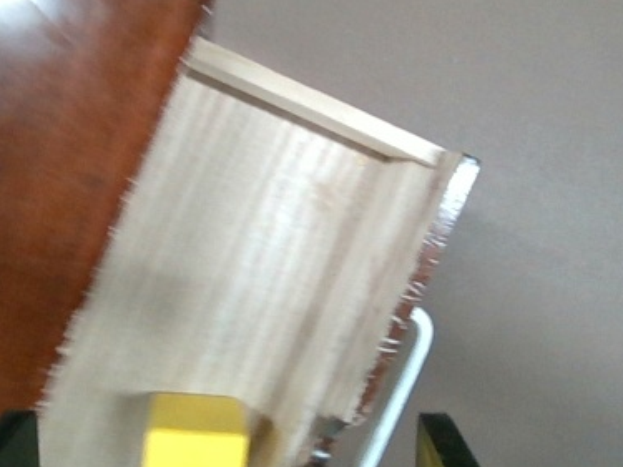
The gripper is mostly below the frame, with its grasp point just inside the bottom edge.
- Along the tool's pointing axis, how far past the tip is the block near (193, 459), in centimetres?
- About 14.6 centimetres.
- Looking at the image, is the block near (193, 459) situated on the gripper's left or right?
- Left.
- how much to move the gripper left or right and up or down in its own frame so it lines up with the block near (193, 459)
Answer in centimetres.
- 2.7 centimetres to the left / 7.7 centimetres down.
